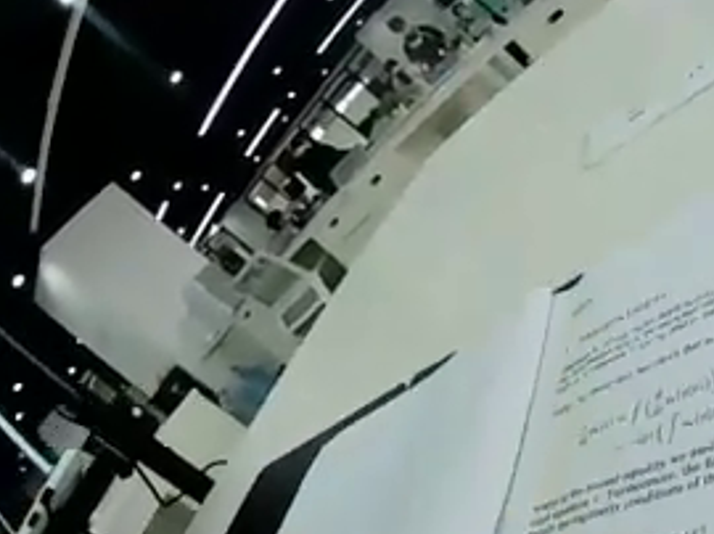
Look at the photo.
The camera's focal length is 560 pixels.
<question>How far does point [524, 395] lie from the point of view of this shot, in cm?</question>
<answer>about 18.4 centimetres</answer>
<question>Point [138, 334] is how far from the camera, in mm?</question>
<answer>about 4212 millimetres</answer>
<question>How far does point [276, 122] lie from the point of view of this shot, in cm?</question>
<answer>about 572.8 centimetres</answer>
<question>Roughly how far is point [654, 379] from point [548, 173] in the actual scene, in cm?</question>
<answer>about 26.7 centimetres</answer>
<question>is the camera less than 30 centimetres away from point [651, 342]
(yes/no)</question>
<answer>yes</answer>
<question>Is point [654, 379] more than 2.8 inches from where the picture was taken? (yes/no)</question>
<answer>yes</answer>
